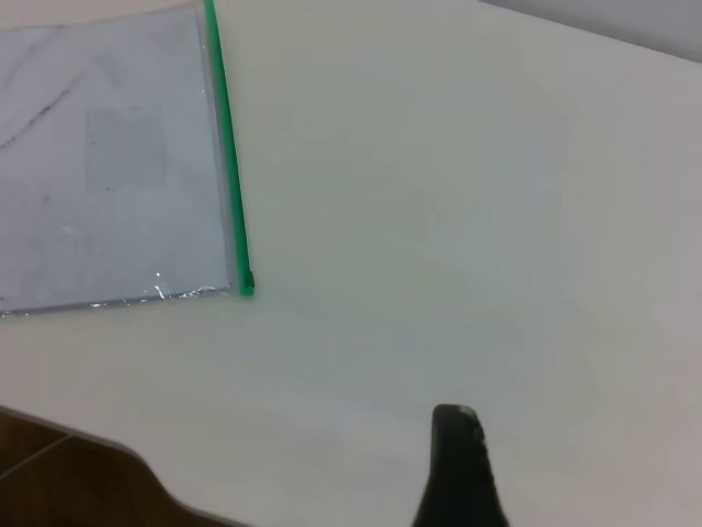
the zipper seen at column 226, row 154 camera distance: 59.0 cm
the surface at column 378, row 136 depth from viewpoint: 62.1 cm
distance the surface at column 312, row 416 to the surface at column 700, row 316: 33.2 cm
